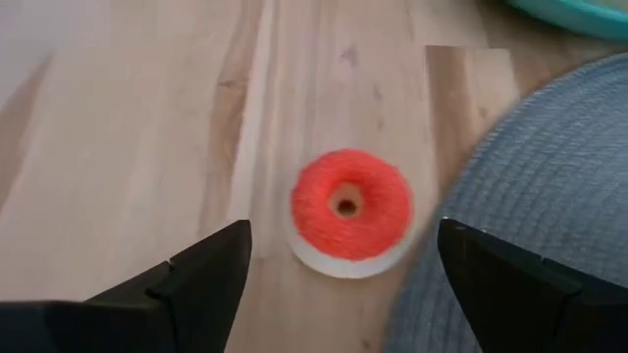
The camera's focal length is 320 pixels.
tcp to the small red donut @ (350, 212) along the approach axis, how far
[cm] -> About 1.0 centimetres.
